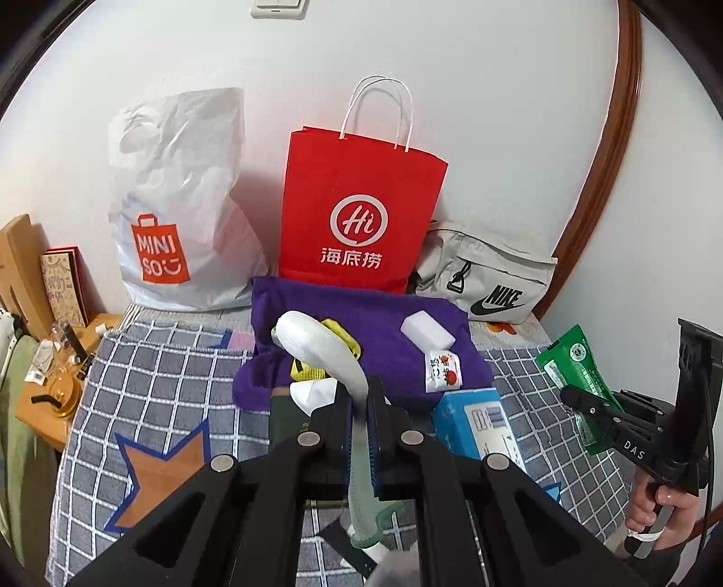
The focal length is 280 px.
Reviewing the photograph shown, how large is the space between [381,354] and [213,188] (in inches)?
12.73

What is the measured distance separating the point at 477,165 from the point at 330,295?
0.392m

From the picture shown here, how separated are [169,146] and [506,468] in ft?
1.178

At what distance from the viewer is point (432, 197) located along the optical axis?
381 millimetres

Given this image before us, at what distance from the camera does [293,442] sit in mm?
78

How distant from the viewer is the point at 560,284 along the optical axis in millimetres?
649

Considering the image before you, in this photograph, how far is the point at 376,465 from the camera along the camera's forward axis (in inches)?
2.93

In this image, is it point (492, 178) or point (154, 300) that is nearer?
point (154, 300)

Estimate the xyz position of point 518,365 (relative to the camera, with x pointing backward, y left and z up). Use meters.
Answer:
(-0.471, -0.315, -0.102)

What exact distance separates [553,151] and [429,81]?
0.346m

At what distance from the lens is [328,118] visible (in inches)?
14.85

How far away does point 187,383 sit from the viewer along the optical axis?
302mm

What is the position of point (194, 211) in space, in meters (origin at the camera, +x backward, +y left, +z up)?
(-0.264, 0.187, 0.118)

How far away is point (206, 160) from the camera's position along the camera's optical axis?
0.788 ft

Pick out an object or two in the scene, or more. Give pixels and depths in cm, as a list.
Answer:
- glove (326, 350): 10.5 cm

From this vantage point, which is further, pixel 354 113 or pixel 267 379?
pixel 354 113

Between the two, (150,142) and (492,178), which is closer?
(150,142)

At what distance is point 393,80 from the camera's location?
34.0 cm
